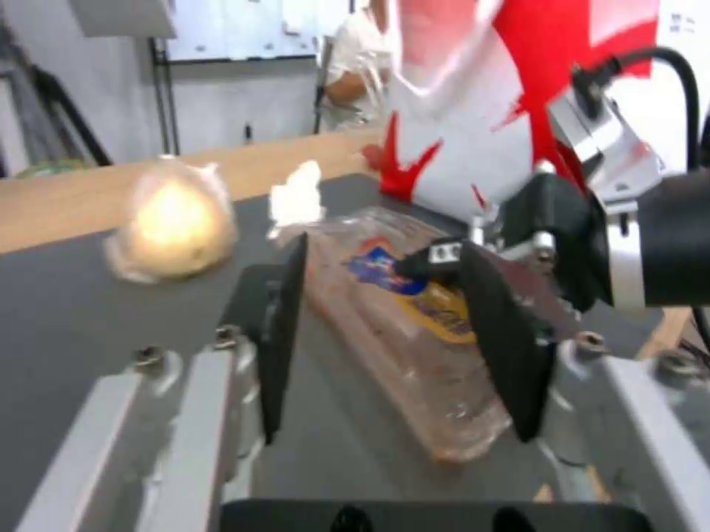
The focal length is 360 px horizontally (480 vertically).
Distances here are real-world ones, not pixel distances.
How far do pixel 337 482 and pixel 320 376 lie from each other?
0.060 metres

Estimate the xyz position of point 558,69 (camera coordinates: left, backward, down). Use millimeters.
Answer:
(-149, -261, -108)

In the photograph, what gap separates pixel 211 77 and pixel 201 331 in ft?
9.145

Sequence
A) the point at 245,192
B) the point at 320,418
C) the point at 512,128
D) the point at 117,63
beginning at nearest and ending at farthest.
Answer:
the point at 320,418, the point at 512,128, the point at 245,192, the point at 117,63

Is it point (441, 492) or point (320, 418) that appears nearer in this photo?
point (441, 492)

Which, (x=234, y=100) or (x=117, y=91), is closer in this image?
(x=117, y=91)

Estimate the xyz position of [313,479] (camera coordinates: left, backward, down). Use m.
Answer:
(0.019, -0.170, 0.076)

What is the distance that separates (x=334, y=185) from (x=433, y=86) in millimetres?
230

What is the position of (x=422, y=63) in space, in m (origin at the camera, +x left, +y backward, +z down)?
(-0.063, -0.331, -0.141)

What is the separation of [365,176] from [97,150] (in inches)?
73.31

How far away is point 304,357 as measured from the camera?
0.235m

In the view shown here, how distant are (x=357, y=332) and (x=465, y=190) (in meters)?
0.189

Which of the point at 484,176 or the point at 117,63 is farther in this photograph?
the point at 117,63

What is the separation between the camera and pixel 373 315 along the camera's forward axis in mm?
233

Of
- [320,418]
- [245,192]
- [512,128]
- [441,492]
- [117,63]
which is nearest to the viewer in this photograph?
[441,492]

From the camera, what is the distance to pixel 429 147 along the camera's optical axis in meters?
0.379

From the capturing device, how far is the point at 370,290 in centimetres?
24.4

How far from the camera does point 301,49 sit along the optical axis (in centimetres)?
288.1

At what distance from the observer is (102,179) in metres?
0.502

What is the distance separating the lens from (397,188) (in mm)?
454

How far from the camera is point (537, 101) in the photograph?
0.912ft

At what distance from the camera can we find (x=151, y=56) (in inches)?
85.19

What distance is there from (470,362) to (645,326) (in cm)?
15.0
